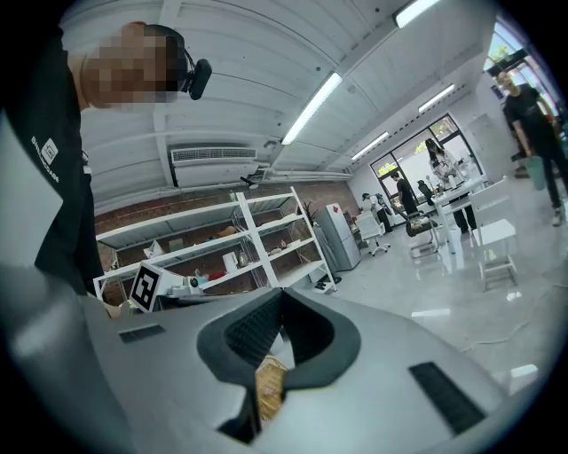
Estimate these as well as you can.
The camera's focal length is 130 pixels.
What's the camera depth reading for the spot at (343, 262)? I need it in feet. Return JSON.

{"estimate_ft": 8.9}

Find the depth of the spot at (300, 255). I need it in feet. Return JSON.

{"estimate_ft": 8.6}

Need depth of the spot at (293, 164) from the camera. I need it in feet. Return JSON.

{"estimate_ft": 10.8}

Tell me the distance between the camera and the spot at (343, 265). I need it in feet. Return JSON.

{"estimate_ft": 8.9}

Camera-to-spot at (291, 170) range? I need it in feet. Return JSON.

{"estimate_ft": 9.9}

Let me know the depth of the spot at (257, 113). I need it in feet. Return JSON.

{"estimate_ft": 5.1}

Give the 3D distance separating the spot at (343, 262) and the spot at (293, 164). I need it in feet. Return JSON.

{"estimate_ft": 8.7}

Distance, the spot at (257, 113) to the spot at (300, 255)? I need it in feet. Return JSON.

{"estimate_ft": 8.4}

